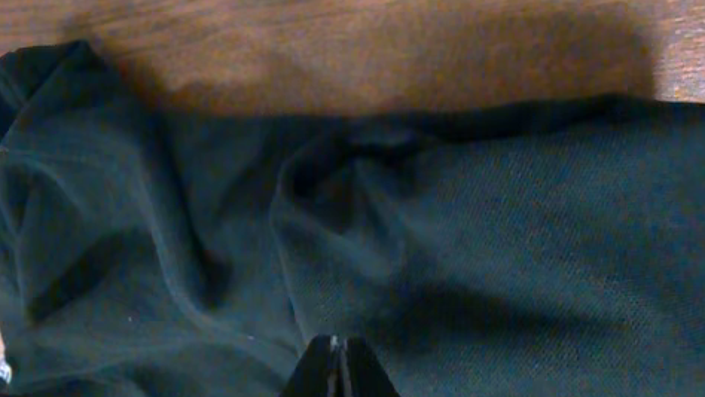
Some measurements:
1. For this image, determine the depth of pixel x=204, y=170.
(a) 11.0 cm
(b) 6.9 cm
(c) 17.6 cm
c
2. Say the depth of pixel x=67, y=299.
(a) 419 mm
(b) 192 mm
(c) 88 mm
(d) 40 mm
b
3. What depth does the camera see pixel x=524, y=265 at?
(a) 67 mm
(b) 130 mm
b
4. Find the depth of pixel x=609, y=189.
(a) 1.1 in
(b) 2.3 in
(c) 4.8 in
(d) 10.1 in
c
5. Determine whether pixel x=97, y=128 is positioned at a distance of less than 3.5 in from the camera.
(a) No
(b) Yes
a
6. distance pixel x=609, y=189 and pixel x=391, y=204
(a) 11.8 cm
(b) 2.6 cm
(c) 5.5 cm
c
